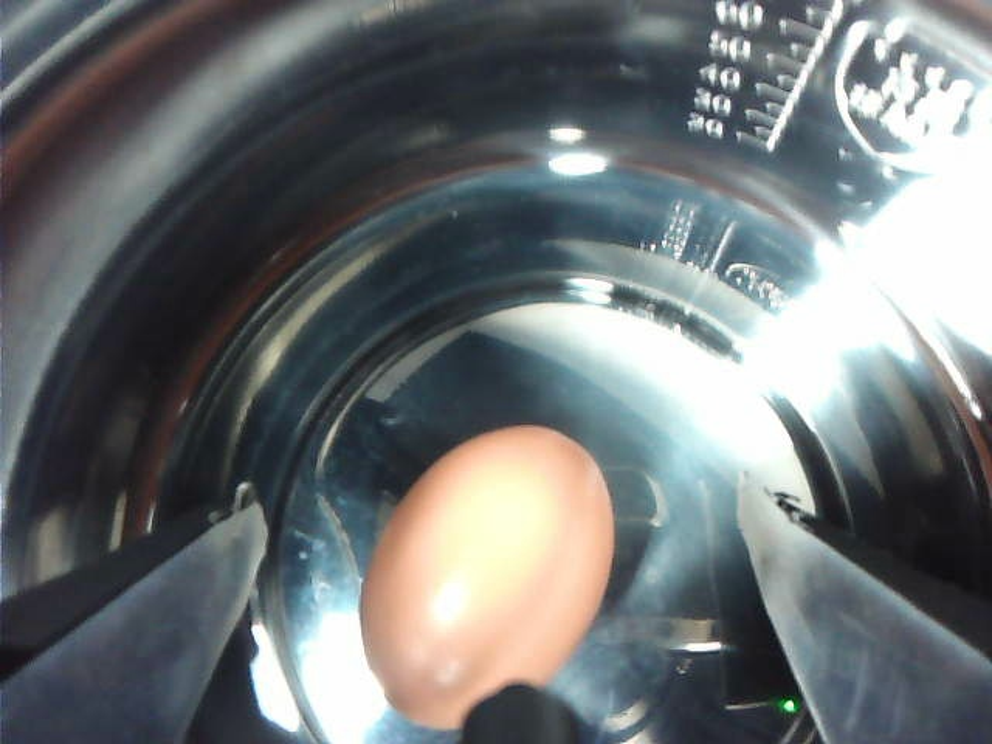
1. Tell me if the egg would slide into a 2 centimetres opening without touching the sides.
nope
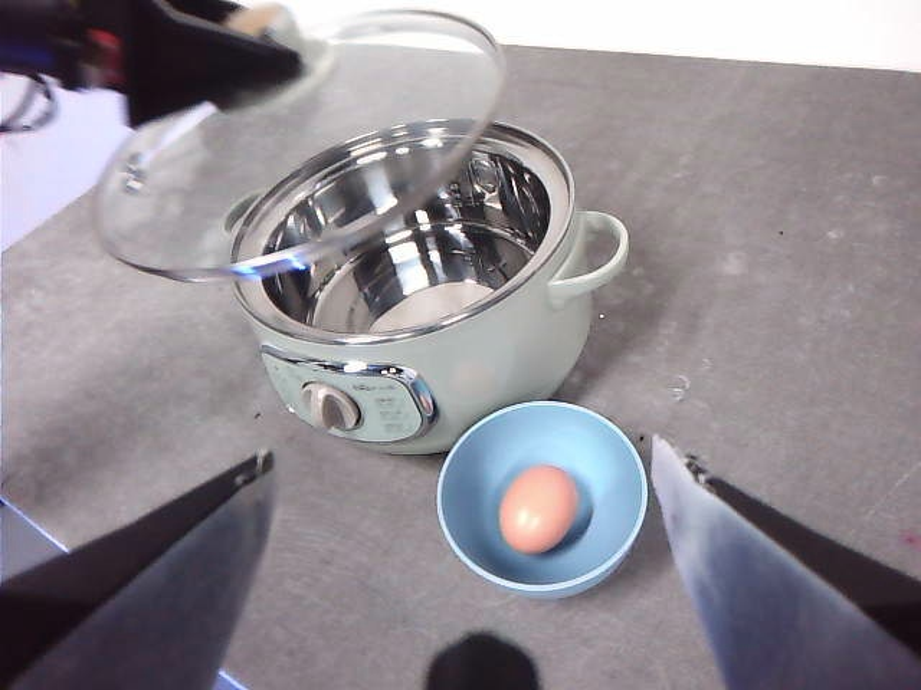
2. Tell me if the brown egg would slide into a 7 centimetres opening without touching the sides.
yep
